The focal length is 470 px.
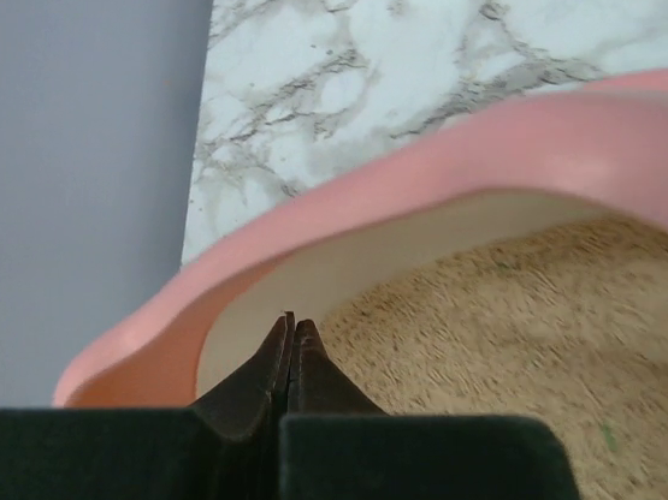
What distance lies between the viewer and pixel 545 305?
0.206 metres

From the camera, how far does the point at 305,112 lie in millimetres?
327

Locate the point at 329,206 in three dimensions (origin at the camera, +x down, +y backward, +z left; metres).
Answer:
(-0.010, -0.112, 0.001)

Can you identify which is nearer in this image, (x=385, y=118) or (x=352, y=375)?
(x=352, y=375)

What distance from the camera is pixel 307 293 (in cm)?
26.3

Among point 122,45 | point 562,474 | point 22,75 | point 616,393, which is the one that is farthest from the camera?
point 122,45

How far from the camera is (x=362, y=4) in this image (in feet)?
0.994

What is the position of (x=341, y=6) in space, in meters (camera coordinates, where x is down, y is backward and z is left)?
(-0.160, -0.314, -0.004)

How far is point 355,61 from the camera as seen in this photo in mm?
302

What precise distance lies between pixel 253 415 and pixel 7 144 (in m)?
0.355

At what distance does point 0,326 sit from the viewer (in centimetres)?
33.5

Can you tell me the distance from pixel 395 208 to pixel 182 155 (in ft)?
1.239

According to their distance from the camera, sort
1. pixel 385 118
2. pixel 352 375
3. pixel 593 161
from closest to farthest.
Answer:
pixel 593 161, pixel 352 375, pixel 385 118

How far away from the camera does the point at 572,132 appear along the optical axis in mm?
65

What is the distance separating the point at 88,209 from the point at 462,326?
0.310m

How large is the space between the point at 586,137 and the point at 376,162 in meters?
0.051

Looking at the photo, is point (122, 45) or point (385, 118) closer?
point (385, 118)

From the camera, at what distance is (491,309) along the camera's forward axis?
21.9 centimetres

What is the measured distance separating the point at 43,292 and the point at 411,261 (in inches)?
11.45

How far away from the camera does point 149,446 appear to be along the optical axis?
3.2 centimetres

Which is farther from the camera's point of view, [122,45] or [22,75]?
[122,45]

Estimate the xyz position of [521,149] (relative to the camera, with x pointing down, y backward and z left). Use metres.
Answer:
(-0.015, -0.070, -0.027)

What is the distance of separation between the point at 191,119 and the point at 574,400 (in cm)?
38.5
